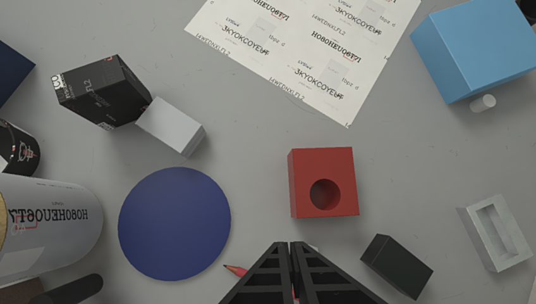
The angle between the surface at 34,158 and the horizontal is 82 deg.
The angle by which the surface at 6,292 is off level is 90 deg.
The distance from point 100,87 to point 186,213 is 12.8 centimetres.
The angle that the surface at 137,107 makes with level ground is 90 deg.
